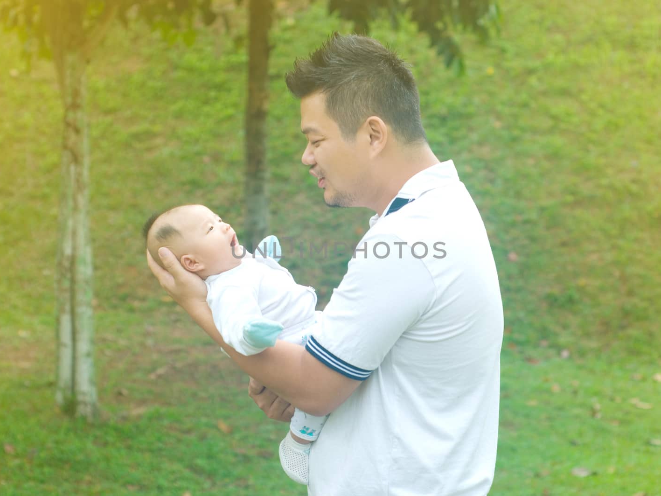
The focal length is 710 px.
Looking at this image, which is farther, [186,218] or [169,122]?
[169,122]

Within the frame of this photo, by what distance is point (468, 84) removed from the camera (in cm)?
1043

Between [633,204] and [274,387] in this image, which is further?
[633,204]

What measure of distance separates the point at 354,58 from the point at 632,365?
614 centimetres

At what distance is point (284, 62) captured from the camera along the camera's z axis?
35.2ft

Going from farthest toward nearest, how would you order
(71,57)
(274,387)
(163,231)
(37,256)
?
1. (37,256)
2. (71,57)
3. (163,231)
4. (274,387)

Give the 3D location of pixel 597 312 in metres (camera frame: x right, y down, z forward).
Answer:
(2.82, 0.68, 7.51)

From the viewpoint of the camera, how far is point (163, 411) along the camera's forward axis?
5.35 meters

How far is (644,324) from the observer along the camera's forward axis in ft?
24.3

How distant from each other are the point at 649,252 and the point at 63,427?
6514 mm

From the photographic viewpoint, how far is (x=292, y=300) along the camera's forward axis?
7.04ft

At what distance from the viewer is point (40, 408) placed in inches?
202

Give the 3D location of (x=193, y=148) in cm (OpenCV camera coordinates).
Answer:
(-189, -138, 987)

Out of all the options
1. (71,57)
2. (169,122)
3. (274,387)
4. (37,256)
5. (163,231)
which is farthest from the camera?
(169,122)

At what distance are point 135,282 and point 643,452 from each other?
5500 mm

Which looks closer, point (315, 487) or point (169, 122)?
point (315, 487)

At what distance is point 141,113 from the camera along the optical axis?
413 inches

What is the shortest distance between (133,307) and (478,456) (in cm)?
656

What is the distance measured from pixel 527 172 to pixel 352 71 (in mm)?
7850

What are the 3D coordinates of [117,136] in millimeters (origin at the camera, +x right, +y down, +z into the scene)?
(-3010, -1578, 10131)

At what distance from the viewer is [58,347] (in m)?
4.74

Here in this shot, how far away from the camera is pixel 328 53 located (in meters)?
1.76

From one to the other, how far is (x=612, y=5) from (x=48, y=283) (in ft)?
31.5
